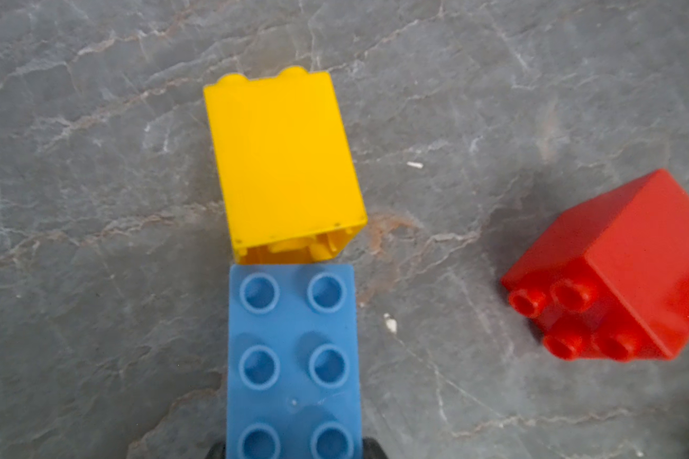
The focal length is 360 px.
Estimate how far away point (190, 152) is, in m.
0.114
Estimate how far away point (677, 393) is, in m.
0.120
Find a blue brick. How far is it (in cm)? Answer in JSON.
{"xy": [292, 389], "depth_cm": 8.2}
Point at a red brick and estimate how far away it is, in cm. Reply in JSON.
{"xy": [623, 268], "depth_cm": 9.0}
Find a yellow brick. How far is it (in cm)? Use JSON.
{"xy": [282, 163], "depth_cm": 8.3}
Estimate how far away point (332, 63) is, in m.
0.127
